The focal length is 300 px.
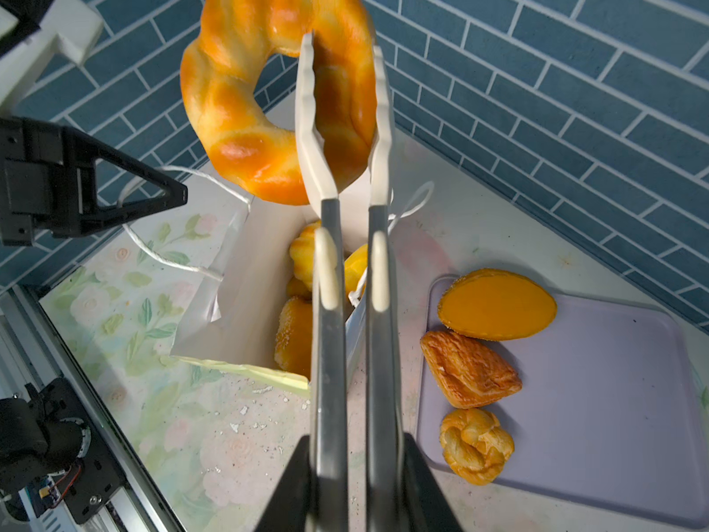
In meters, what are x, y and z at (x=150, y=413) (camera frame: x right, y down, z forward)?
(-0.318, 0.215, 0.455)

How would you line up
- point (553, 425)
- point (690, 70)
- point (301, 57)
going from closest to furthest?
point (301, 57) < point (690, 70) < point (553, 425)

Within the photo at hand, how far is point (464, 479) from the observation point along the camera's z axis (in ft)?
1.23

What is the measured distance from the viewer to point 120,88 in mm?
504

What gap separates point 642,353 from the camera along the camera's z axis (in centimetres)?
45.6

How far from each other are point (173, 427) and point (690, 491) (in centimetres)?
72.6

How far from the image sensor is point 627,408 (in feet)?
1.40

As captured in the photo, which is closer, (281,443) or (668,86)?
(668,86)

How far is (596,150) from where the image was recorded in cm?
41.9

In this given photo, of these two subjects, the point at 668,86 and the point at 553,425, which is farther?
the point at 553,425

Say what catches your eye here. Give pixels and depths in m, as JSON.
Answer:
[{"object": "flaky brown pastry", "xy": [469, 368], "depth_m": 0.406}, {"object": "small knotted roll", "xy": [477, 444], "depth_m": 0.383}, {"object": "flat round bun", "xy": [496, 304], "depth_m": 0.435}, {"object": "lilac tray", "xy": [609, 391], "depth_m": 0.437}]

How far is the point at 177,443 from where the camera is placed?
0.44 metres

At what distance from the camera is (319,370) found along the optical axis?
3.05 inches

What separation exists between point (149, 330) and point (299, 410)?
0.29 meters

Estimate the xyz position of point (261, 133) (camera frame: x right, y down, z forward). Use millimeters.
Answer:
(-42, -55, 137)

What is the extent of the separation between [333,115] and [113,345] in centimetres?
57.0

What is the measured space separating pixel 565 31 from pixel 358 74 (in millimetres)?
384

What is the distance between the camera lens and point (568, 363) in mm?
454
